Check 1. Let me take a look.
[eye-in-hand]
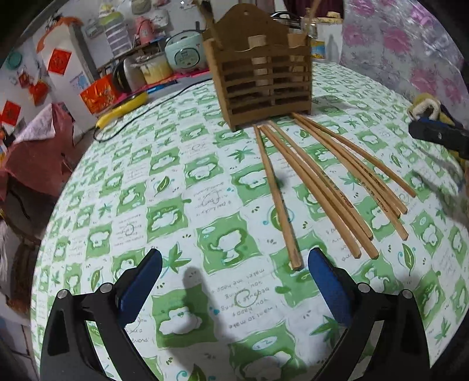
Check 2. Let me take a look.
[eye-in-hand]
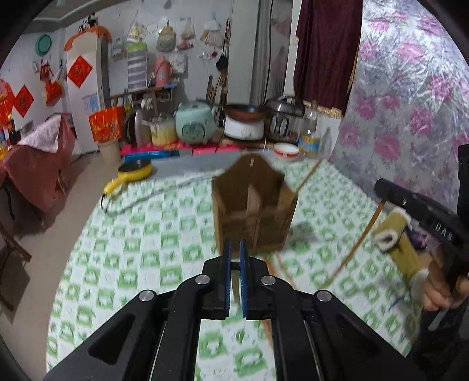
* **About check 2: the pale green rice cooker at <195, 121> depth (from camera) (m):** 0.810
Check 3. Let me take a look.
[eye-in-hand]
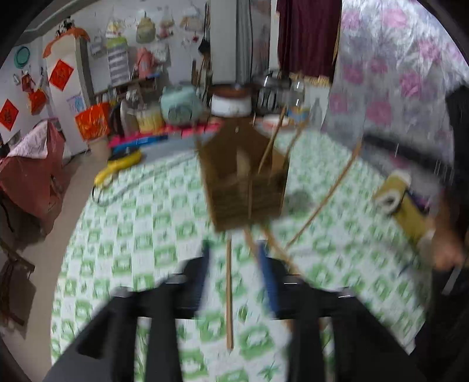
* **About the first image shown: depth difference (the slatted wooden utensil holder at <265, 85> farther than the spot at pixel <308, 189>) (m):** 0.049
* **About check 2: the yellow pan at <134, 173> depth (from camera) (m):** 0.597
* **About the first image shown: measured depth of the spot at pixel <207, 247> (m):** 0.138
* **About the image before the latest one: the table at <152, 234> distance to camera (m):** 0.390
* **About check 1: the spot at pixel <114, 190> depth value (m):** 0.209
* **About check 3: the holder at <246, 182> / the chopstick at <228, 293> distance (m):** 0.176
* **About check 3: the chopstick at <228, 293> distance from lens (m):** 0.245
